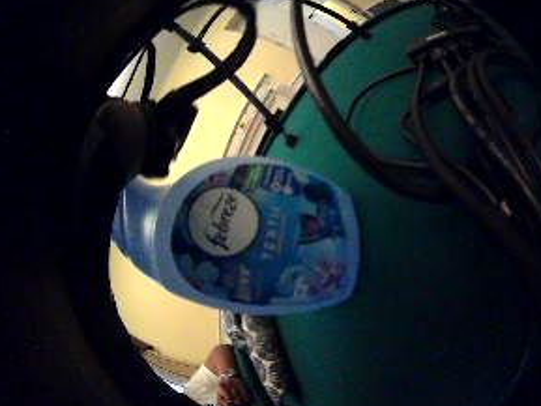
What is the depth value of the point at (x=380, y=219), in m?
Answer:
0.076 m
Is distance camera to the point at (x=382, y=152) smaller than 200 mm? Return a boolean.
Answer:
true
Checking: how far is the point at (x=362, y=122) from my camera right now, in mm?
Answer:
115 mm
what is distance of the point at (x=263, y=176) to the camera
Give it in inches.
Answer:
3.1 in
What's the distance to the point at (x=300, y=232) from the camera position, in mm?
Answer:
72 mm
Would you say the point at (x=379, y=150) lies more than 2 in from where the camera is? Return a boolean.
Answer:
true
